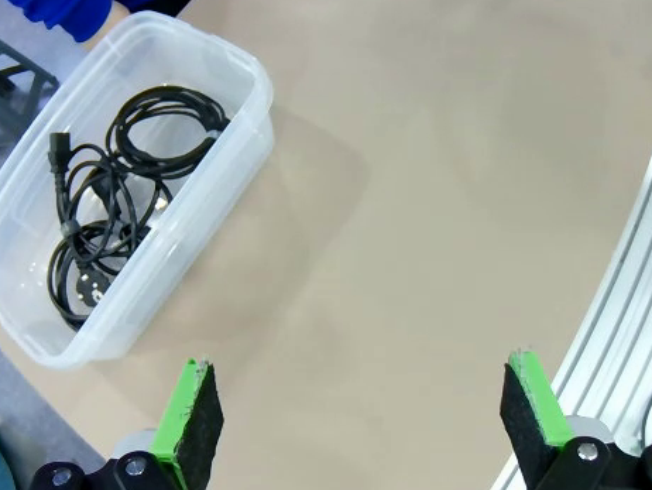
Q1. How far is the spot at (11,226) from where the picture was taken? Measure in centimetres.
A1. Approx. 48.3 centimetres

Q2. Let me know whether the spot at (556,82) is farther from the camera than 26 centimetres.
A2. Yes

Q3. How far back from the lens is the spot at (635,30)? Measure in centimetres.
A3. Approx. 51.0 centimetres

Q4. Could you tell me how far apart the spot at (51,259) and the spot at (556,82) really are? Measure in centimetres.
A4. Approx. 58.0 centimetres

Q5. For this image, determine the depth of the spot at (472,280). Measure in centimetres.
A5. Approx. 46.3 centimetres

Q6. Report the depth value at the spot at (260,164). Measure in centimetres.
A6. Approx. 52.0 centimetres

